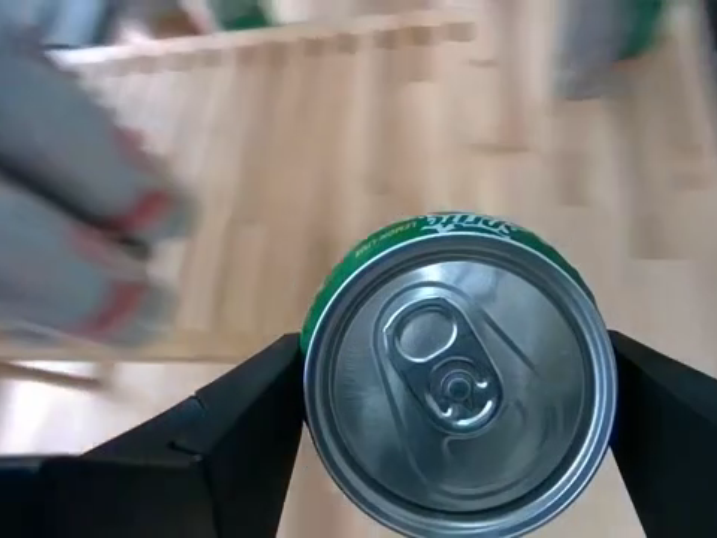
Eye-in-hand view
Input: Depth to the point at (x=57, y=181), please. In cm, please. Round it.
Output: 24 cm
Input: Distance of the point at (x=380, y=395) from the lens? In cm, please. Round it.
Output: 10 cm
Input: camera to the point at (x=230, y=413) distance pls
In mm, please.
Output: 71 mm
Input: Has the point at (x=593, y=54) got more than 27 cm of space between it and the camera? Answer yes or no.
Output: yes
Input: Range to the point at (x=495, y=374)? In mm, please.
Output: 92 mm
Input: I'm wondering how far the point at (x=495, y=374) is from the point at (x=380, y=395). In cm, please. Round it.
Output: 2 cm
